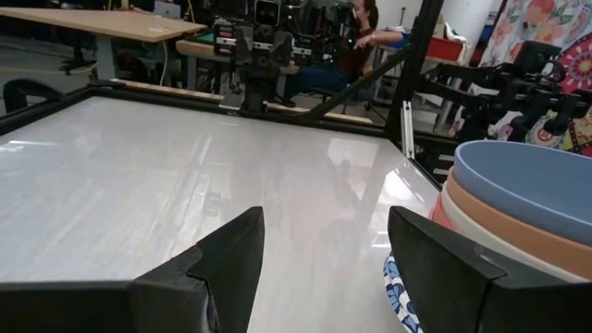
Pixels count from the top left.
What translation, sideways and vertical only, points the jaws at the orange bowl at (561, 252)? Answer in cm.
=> right by 15.1, down by 5.5
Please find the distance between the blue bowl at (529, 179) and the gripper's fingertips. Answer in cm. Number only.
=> 27.5
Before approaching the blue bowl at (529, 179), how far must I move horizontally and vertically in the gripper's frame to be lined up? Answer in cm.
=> right by 21.1, down by 5.1
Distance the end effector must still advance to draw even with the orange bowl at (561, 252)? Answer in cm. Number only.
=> 5.8
